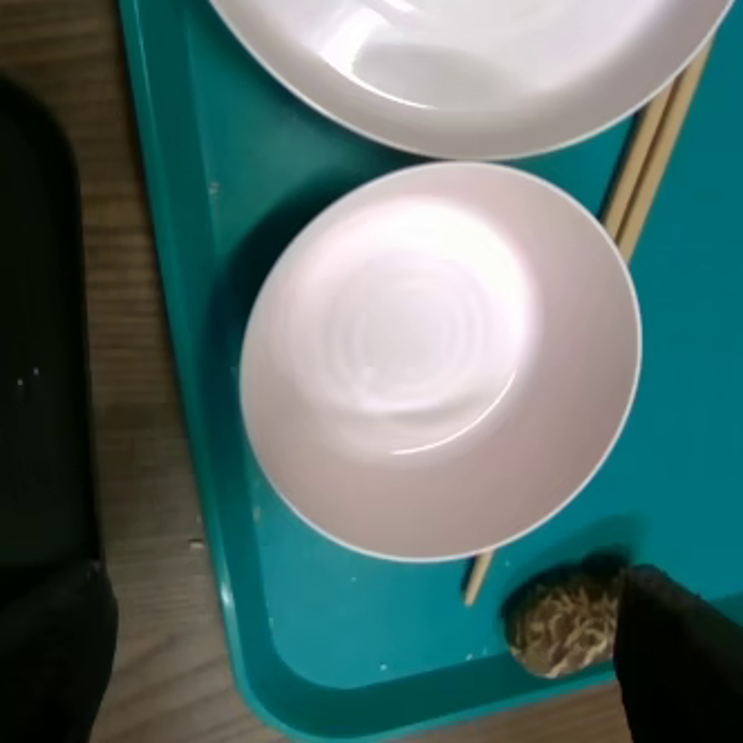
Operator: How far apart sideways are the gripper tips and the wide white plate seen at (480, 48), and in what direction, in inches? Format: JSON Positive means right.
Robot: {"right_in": 1.4}
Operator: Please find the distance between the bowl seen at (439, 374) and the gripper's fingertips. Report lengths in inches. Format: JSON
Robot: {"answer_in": 6.2}
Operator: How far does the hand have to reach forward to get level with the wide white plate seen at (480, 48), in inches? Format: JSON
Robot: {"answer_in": 6.8}
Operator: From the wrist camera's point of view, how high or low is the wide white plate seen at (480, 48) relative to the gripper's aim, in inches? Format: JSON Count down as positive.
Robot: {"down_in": -2.2}
